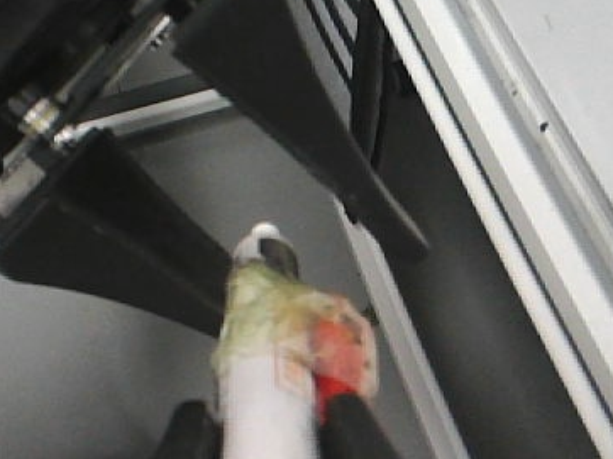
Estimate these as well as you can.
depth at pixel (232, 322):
134 mm
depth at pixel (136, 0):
155 mm
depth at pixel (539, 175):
350 mm
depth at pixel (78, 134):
187 mm
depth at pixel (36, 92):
152 mm
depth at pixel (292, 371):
118 mm
